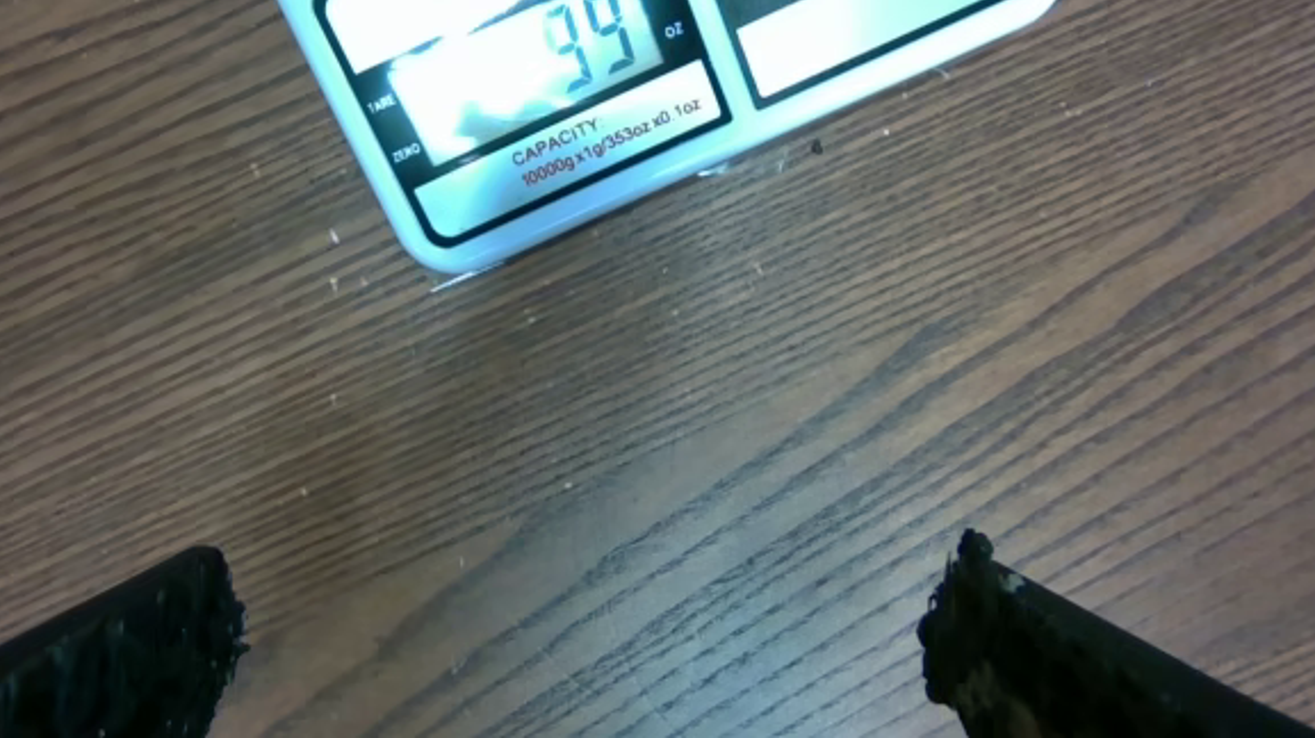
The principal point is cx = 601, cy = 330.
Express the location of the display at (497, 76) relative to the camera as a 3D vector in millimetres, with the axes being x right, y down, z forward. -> (-21, -51, 148)
